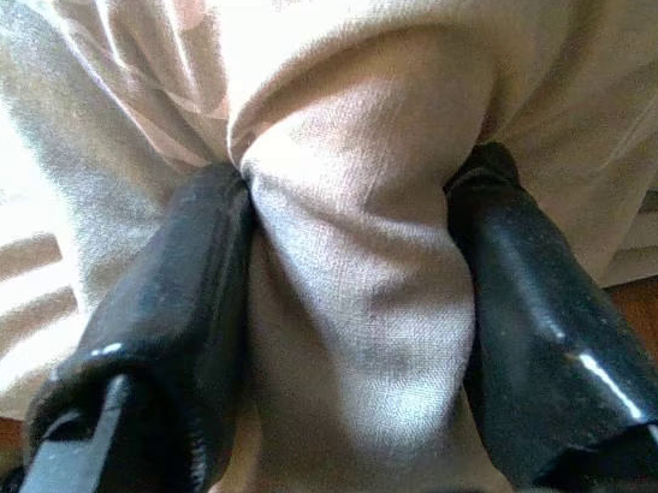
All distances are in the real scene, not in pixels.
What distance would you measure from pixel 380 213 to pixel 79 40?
5.7cm

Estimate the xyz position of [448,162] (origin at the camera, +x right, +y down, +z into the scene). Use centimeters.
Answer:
(1.7, -1.2, 6.8)

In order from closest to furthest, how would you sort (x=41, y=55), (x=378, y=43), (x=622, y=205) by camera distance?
(x=378, y=43) < (x=41, y=55) < (x=622, y=205)

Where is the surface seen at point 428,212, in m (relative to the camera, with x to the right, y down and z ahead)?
(0.014, -0.005, 0.067)

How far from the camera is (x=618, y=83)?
0.082 metres

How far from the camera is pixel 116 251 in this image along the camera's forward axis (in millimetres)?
85

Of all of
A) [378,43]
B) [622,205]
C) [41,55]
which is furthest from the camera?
[622,205]

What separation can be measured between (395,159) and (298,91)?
0.053 ft

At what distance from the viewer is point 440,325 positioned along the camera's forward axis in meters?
0.064

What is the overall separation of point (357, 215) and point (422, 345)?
0.063 feet

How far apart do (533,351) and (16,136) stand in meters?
0.089

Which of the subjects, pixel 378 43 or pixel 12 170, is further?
pixel 12 170

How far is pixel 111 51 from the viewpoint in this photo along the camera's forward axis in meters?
0.077

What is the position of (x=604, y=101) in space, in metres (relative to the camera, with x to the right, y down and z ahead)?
(0.051, -0.027, 0.086)

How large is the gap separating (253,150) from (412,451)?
4.9 cm

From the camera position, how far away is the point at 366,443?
0.214 feet

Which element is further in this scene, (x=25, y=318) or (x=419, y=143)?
(x=25, y=318)

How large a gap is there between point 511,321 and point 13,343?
0.106m

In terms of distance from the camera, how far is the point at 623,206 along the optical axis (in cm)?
11.2

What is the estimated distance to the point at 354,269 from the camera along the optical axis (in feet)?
0.211

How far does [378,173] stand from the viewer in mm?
62

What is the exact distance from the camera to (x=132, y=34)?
0.247 feet

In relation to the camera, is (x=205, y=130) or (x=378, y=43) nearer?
(x=378, y=43)
